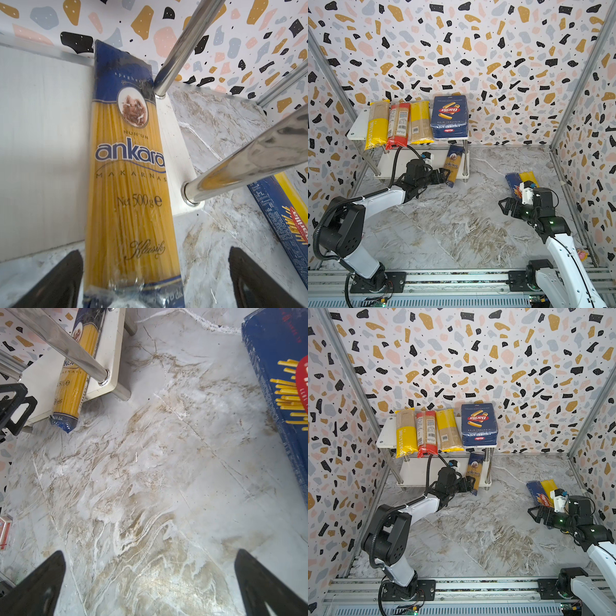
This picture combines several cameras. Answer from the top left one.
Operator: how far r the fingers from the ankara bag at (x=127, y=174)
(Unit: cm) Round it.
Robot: 8 cm.
